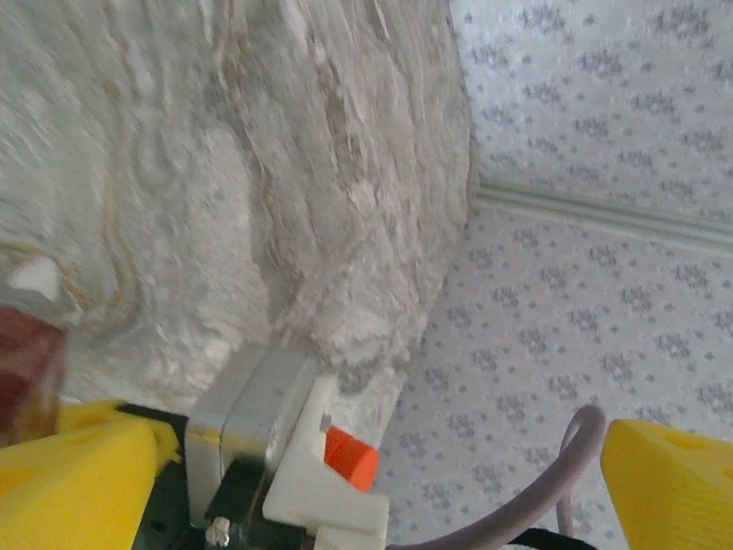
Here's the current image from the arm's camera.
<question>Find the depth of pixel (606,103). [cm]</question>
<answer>Looks like 55.7 centimetres.</answer>
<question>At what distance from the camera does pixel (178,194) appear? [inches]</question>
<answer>Close to 10.0 inches.</answer>
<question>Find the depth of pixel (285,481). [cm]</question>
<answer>10.6 centimetres or so.</answer>
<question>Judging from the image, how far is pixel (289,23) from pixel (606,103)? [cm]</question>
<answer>That's roughly 44.0 centimetres.</answer>
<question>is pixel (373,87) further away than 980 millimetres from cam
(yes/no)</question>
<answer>no</answer>
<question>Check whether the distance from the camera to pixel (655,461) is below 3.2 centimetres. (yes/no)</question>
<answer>no</answer>
